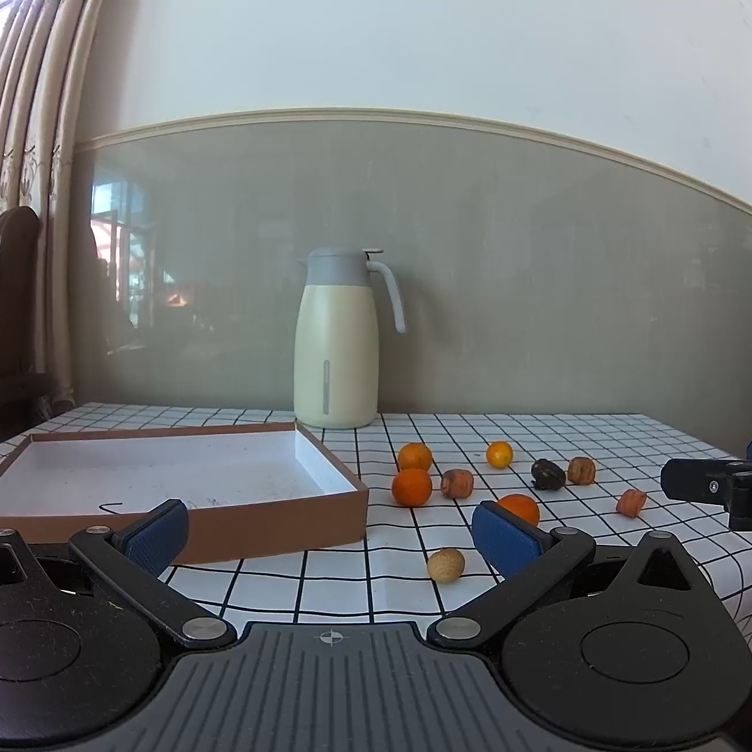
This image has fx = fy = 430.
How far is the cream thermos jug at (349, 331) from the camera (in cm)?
65.0
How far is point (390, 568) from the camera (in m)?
0.30
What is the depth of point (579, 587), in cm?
8.0
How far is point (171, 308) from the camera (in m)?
0.77
